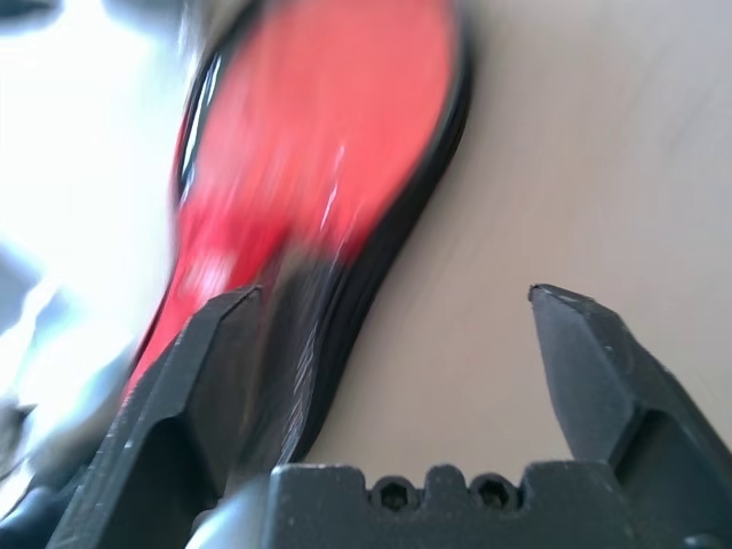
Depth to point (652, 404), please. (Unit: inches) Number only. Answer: 2.9
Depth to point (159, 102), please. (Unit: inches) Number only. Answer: 13.9
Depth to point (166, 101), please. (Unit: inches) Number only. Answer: 13.8
